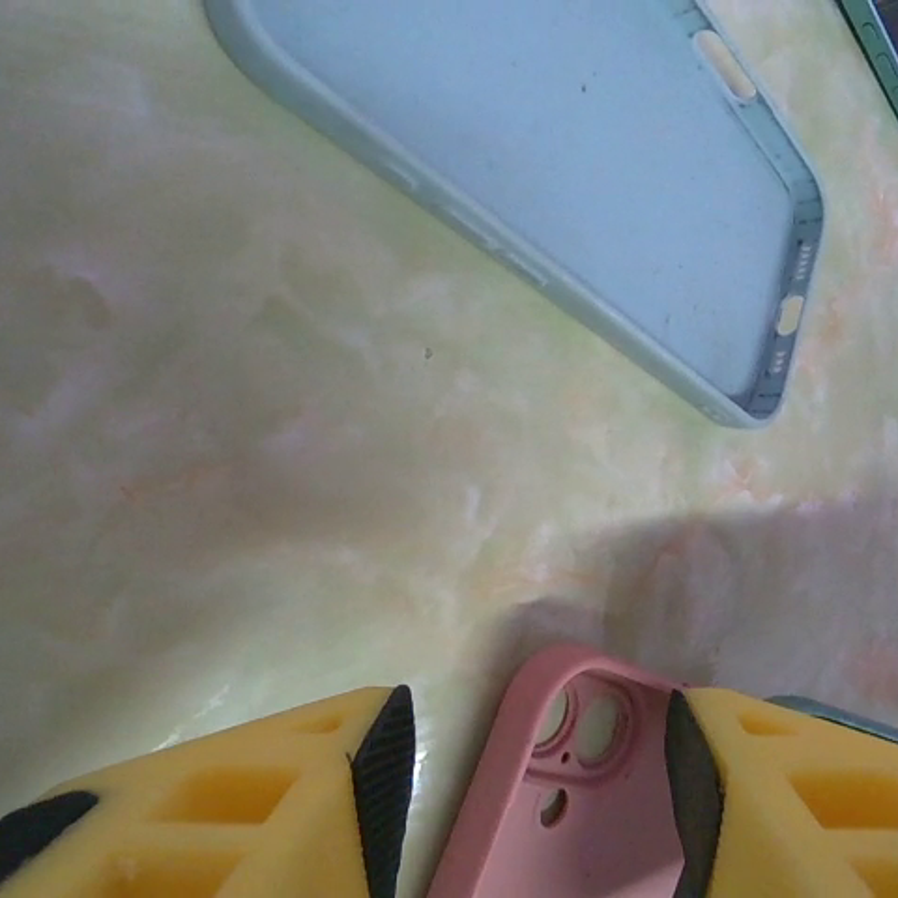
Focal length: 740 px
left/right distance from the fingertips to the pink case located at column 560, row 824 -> Right: 0.4 centimeters
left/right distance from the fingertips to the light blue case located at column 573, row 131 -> Right: 0.5 centimeters
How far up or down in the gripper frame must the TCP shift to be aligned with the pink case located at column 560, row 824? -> Down: 6.6 centimeters
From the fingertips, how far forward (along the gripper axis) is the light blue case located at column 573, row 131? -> 8.8 centimeters
